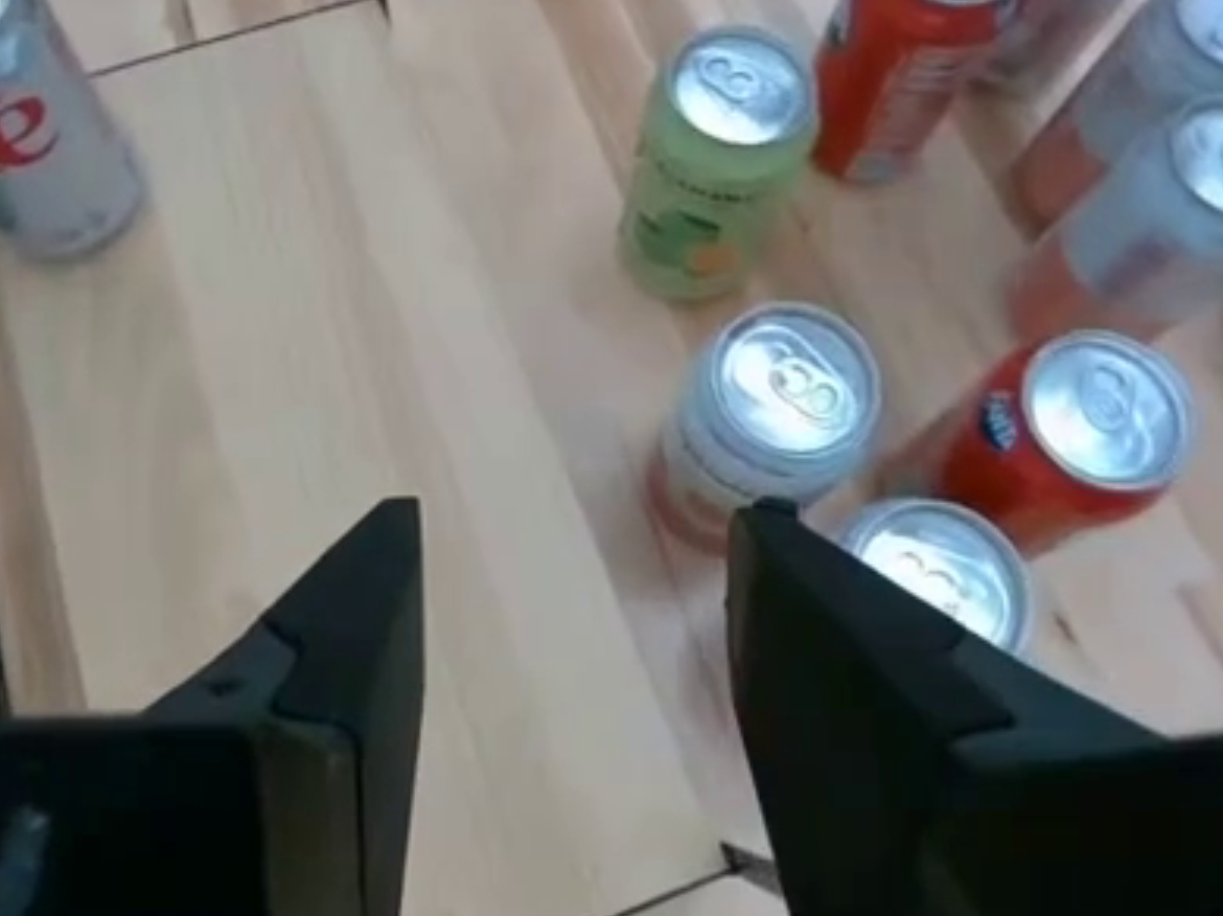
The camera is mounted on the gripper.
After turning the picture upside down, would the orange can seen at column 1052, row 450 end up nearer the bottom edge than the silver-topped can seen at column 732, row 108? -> no
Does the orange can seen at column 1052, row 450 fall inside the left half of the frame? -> no
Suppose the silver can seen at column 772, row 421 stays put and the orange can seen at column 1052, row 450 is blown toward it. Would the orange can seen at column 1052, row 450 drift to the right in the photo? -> no
